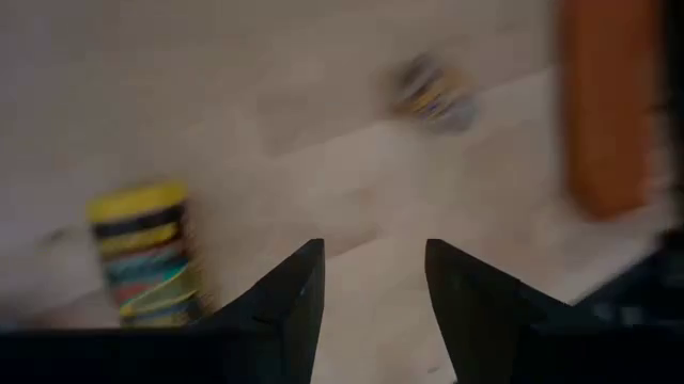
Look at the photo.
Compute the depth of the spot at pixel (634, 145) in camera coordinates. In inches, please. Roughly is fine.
Around 15 inches
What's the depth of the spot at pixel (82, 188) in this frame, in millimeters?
Around 199 millimeters
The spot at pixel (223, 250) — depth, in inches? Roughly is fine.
Around 9 inches
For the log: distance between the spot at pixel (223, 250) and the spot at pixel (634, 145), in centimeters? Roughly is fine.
Around 45 centimeters
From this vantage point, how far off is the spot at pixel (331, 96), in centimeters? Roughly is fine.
Around 25 centimeters
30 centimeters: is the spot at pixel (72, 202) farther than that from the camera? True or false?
False
